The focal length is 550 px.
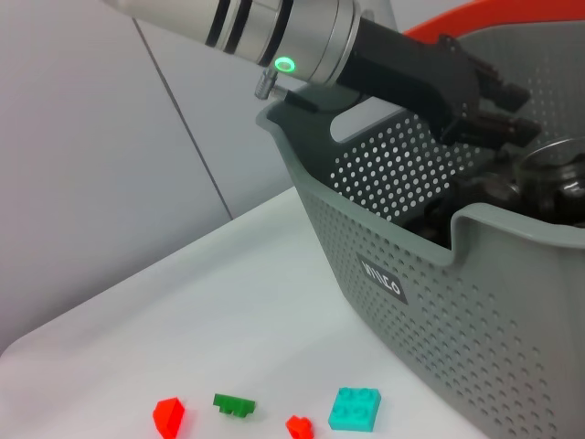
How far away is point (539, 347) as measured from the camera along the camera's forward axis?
9.53 inches

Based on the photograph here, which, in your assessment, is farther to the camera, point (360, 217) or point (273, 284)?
point (273, 284)

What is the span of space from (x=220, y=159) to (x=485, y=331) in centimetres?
56.4

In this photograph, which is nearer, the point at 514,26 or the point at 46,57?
the point at 514,26

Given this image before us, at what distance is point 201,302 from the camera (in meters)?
0.63

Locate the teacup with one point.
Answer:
[553, 168]

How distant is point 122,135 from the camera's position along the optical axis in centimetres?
71.4

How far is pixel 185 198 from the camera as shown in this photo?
2.550 feet

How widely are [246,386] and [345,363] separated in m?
0.09

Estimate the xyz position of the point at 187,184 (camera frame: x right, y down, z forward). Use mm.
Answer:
(-154, -54, 773)

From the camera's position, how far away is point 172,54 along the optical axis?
707 mm

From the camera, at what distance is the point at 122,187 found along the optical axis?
0.74 metres

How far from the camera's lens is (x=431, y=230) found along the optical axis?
0.54 metres

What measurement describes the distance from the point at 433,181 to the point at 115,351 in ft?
1.27

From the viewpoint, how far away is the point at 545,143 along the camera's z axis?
525mm

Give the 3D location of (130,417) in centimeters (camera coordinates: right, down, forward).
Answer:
(-15.2, 17.6, 50.4)

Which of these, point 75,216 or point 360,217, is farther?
point 75,216

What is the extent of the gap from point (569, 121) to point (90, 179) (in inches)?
21.80
